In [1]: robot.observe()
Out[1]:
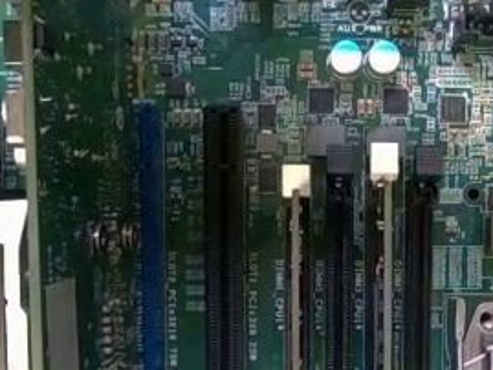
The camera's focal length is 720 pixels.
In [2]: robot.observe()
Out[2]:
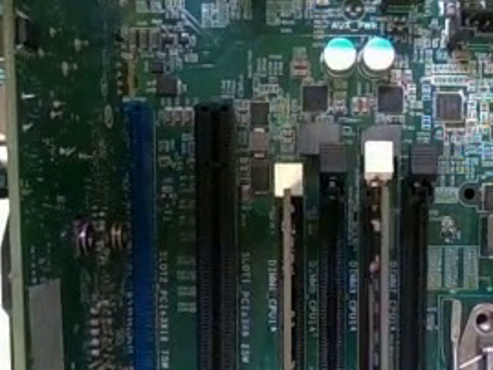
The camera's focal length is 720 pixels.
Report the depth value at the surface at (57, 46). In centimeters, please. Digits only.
13.3
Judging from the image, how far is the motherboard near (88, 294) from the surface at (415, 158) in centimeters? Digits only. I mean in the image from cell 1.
8.0
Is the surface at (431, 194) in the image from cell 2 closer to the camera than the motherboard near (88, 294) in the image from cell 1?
No
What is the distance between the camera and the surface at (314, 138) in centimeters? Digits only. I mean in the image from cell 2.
18.0
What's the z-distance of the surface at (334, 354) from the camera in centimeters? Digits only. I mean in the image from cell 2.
17.4
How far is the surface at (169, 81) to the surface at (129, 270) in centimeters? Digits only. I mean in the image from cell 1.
5.2
